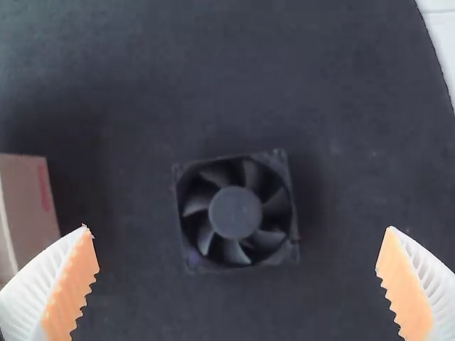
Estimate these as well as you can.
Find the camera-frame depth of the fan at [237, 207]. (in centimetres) 31.0 cm
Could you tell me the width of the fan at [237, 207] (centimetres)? 9.1 cm
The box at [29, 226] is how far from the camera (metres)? 0.305 m
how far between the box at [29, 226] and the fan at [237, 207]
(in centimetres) 18.8 cm
